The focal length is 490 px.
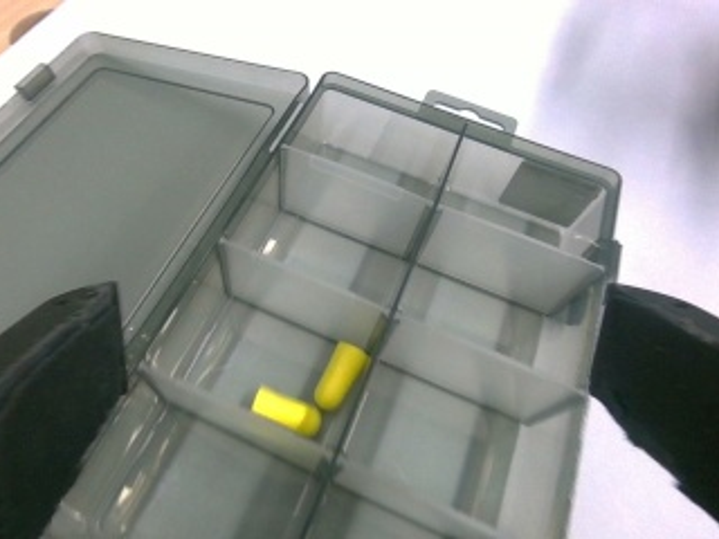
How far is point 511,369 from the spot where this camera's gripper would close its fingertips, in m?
0.073

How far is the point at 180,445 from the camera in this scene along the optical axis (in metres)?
0.168

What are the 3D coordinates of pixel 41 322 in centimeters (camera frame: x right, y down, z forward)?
(-4.7, 0.8, 6.8)

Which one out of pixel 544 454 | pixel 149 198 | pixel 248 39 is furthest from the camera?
pixel 248 39

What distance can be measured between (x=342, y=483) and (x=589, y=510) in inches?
3.60

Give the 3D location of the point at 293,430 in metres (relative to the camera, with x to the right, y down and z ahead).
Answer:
(-0.023, 0.055, 0.167)

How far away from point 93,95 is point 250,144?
9.0 cm

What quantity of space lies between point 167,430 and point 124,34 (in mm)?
230

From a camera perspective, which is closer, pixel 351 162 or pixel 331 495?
pixel 331 495

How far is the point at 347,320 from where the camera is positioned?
0.175 meters

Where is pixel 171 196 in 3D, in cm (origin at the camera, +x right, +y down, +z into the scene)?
(-8.6, -3.4, 21.7)

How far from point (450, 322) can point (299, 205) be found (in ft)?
0.269

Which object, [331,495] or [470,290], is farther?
[470,290]

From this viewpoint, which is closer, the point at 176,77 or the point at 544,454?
the point at 544,454

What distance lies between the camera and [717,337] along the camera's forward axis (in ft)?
0.246

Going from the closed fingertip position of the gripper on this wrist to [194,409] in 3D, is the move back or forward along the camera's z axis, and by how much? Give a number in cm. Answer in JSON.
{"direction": "forward", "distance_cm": 5.0}

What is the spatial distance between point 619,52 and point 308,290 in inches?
10.61

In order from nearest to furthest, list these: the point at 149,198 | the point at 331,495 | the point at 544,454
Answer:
the point at 331,495 → the point at 544,454 → the point at 149,198

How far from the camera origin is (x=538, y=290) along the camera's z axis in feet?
0.668

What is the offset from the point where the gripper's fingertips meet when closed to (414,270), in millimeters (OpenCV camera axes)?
(25, -7, 104)

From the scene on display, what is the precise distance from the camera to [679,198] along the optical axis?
0.861ft

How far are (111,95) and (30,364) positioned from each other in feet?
0.744

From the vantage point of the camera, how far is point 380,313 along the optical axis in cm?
16.1

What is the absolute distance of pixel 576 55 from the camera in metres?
0.309

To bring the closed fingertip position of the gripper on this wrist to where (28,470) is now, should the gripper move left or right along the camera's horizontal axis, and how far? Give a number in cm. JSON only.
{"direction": "left", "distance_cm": 4.0}

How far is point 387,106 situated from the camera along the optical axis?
21.5cm

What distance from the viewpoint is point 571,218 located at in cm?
23.0
